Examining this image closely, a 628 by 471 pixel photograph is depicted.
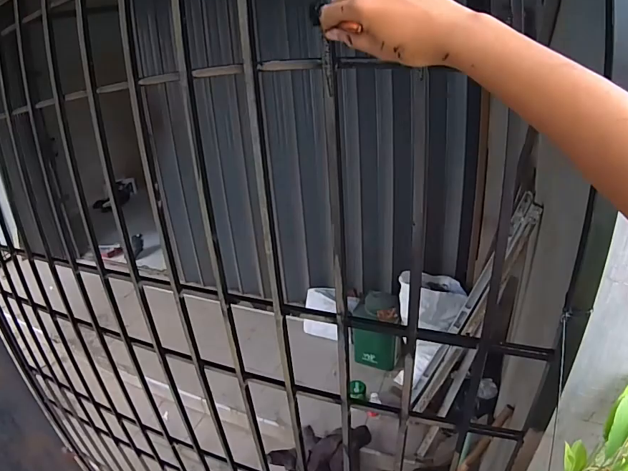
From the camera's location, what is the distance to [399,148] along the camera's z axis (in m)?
2.063

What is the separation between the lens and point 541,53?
0.899ft

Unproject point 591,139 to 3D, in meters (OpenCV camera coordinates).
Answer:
(0.181, -0.068, 0.244)

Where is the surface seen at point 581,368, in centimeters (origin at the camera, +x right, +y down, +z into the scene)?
(46.5, 21.9, 63.5)

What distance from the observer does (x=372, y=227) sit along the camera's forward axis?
2219mm

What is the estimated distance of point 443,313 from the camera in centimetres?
203.5

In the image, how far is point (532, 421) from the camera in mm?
619

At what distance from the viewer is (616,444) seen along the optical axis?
538mm

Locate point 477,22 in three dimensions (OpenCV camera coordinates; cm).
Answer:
(13.0, -17.6, 31.0)

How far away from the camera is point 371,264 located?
227.9 centimetres

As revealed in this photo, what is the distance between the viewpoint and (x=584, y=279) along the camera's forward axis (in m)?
0.490

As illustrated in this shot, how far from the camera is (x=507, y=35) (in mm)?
293
